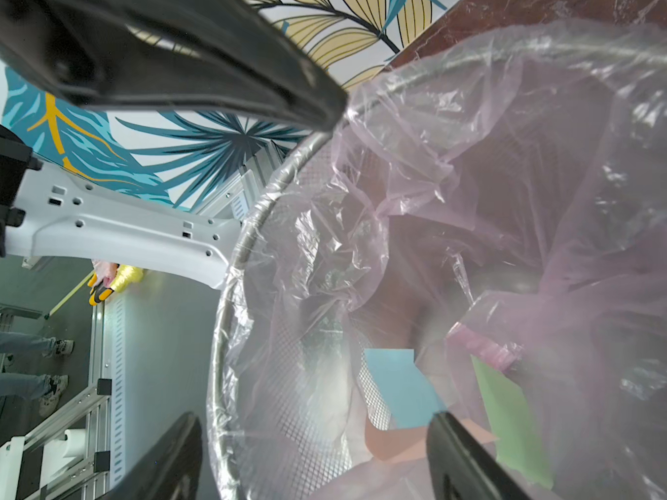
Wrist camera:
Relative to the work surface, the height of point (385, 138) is 25 centimetres.
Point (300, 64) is 35 centimetres above the work surface.
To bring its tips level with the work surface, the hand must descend 30 centimetres.
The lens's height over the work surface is 39 centimetres.
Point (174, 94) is 36 centimetres above the work surface.
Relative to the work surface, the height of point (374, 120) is 26 centimetres.
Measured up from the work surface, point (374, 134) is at 25 centimetres.
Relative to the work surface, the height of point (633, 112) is 26 centimetres.
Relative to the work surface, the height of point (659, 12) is 0 centimetres.
